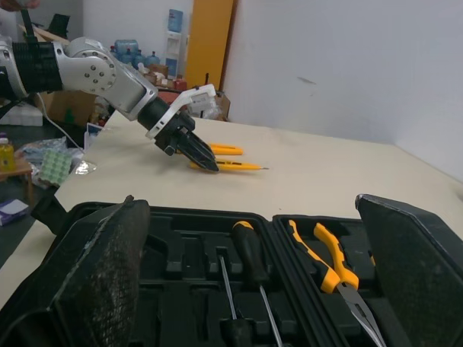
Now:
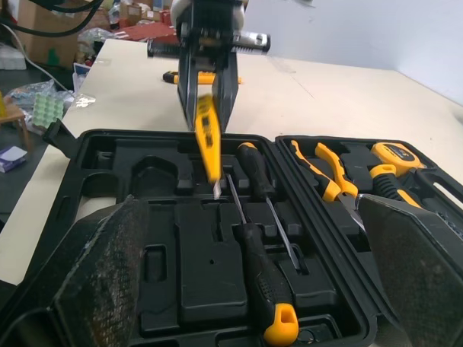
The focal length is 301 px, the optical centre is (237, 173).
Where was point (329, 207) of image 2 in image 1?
[327, 300]
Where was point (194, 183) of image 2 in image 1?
[184, 265]
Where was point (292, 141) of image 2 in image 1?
[290, 221]
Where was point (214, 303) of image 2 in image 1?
out of view
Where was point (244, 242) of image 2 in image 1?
[232, 342]
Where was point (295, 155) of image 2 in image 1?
[292, 237]
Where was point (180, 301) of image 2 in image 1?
out of view
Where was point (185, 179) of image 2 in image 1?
[175, 262]
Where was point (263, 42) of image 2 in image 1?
moved
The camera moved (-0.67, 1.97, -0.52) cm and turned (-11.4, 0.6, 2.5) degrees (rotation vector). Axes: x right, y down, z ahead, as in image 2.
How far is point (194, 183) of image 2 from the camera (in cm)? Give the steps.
Same point in image 1: (184, 265)
Lens distortion: small
Corrected for the turn = (184, 265) rotated by (11.4, -0.6, -2.5) degrees = (186, 205)
Parallax in y = 205 - 183 = 22 px
Pixels from centre = 205 - 173 = 32 px
Depth = (focal length · move down - pixels from centre · move ahead) / parallax = (301 · 1.97 - 32 · (-0.52)) / 22 = (592.97 - (-16.64)) / 22 = 609.61 / 22 = 27.7 cm
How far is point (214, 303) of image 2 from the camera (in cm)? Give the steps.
Same point in image 1: out of view, so can't triangulate
Depth by eye ≈ 17.1 cm
